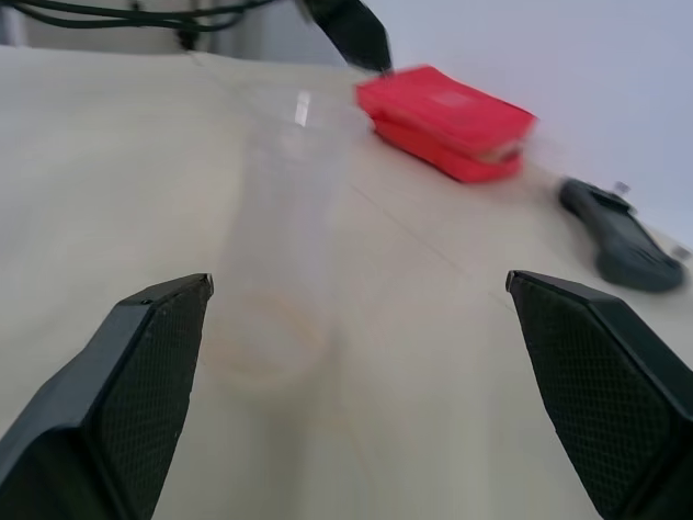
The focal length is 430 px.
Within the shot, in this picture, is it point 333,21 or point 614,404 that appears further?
point 333,21

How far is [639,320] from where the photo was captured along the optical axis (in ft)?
0.229

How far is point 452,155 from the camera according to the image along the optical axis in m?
0.591

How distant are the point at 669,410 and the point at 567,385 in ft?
0.069

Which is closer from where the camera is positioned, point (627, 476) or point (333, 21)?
point (627, 476)

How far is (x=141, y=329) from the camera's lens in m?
0.067

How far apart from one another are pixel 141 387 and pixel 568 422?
0.072 m

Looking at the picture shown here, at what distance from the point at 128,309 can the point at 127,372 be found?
0.014 m

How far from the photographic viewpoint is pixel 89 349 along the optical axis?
63 mm

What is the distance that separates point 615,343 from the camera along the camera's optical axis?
0.066 metres

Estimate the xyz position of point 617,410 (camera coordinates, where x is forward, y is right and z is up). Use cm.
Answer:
(6.5, 4.1, -2.3)

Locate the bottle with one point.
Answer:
[284,216]

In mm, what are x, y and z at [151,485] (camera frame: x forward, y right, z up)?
(67, -31, -36)

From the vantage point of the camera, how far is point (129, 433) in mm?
62

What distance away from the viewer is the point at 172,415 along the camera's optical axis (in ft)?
0.247

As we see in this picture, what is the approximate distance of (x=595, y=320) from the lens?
0.070 metres

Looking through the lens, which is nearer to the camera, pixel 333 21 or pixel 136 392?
pixel 136 392
